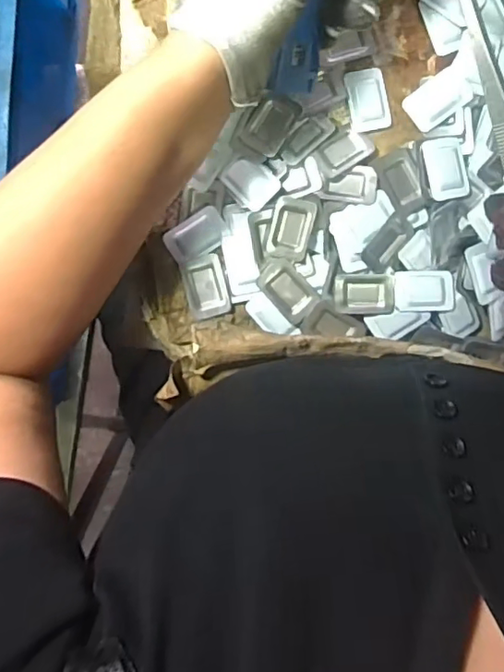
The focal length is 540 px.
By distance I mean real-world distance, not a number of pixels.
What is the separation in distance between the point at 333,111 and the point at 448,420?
0.667ft

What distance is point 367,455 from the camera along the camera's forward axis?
10.14 inches

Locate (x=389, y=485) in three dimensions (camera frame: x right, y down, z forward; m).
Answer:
(0.059, 0.061, 0.246)

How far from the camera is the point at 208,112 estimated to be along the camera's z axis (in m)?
0.258

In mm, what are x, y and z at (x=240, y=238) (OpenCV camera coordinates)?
(-8, -66, 355)

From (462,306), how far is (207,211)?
18.4 cm

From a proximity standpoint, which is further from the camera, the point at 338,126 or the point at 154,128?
the point at 338,126

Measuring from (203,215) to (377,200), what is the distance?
0.374 feet

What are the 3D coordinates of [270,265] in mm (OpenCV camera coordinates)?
(13, -48, 355)

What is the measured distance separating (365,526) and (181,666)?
0.259 feet

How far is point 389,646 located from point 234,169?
26.0 centimetres

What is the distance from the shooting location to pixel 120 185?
0.862ft

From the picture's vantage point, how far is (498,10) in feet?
1.026

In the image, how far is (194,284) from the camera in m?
0.361

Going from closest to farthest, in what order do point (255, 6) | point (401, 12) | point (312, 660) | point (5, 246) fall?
point (312, 660), point (255, 6), point (5, 246), point (401, 12)

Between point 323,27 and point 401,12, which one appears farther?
point 401,12

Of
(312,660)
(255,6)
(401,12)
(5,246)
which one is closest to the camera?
(312,660)

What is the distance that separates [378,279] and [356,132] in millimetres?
99

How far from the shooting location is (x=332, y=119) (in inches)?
13.22

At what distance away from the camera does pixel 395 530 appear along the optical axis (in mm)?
230

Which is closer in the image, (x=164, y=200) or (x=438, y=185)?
(x=164, y=200)

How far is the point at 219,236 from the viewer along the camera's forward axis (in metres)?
0.355

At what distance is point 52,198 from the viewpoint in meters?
0.263
